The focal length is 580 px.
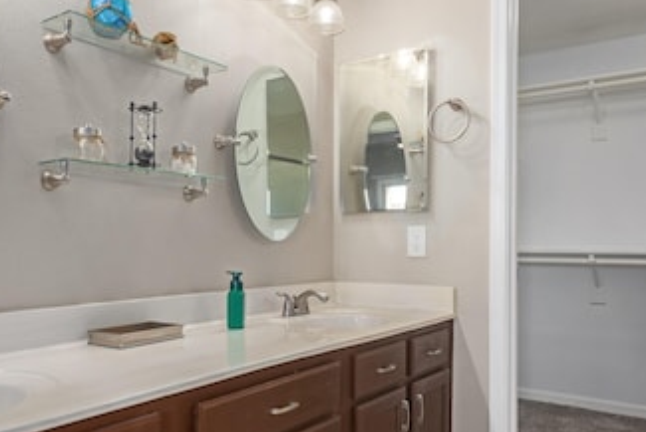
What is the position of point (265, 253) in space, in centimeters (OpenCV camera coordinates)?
(-24, 15, 232)

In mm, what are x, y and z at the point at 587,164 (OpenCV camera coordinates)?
(1686, -328, 3983)

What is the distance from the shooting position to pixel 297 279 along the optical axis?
251 cm

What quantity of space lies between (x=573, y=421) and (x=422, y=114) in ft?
7.55

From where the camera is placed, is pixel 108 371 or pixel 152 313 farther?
pixel 152 313

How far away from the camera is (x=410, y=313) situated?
2.42 metres

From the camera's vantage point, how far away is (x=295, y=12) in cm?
229

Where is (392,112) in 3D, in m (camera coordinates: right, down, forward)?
(0.30, -0.46, 2.67)

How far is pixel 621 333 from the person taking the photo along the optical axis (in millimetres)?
3863

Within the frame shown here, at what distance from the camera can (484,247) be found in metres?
2.42

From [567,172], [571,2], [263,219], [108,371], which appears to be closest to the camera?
[108,371]

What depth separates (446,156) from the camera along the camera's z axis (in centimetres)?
253

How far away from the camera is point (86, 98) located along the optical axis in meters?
1.62

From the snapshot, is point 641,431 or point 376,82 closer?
point 376,82

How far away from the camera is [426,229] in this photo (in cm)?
256

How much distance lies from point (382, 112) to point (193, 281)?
1238 mm

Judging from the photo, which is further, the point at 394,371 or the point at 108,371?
the point at 394,371

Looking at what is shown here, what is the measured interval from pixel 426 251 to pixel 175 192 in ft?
3.78

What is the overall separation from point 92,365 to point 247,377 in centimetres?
36

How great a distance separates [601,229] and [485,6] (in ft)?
6.72

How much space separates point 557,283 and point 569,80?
1.33 m

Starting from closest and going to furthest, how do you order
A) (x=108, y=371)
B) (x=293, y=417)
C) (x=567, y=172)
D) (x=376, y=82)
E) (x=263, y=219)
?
(x=108, y=371), (x=293, y=417), (x=263, y=219), (x=376, y=82), (x=567, y=172)

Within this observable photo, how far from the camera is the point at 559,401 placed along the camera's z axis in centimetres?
406
